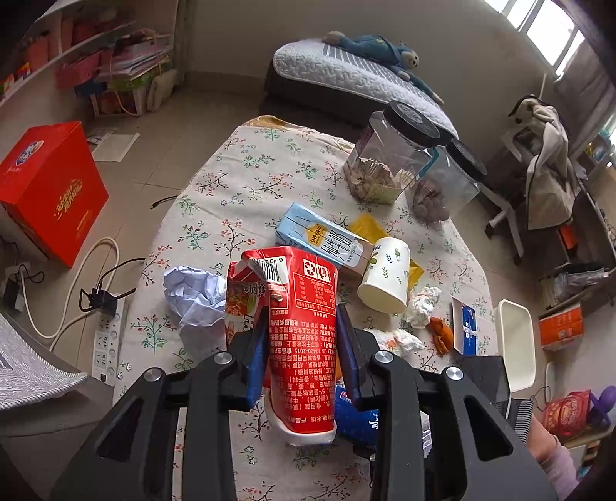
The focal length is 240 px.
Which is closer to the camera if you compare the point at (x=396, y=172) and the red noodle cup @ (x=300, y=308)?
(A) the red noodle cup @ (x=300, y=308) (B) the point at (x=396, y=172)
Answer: A
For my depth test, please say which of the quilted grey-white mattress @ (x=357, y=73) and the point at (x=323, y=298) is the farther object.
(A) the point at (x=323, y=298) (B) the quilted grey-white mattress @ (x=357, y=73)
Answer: B
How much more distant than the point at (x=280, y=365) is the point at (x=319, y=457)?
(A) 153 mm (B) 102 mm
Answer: B
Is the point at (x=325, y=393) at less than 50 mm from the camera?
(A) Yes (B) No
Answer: B
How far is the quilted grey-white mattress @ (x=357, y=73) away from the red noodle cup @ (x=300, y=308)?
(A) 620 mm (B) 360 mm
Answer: A
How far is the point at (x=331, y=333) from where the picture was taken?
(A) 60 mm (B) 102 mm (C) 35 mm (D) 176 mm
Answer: B
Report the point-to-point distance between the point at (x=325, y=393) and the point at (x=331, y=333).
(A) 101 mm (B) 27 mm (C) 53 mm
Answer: B
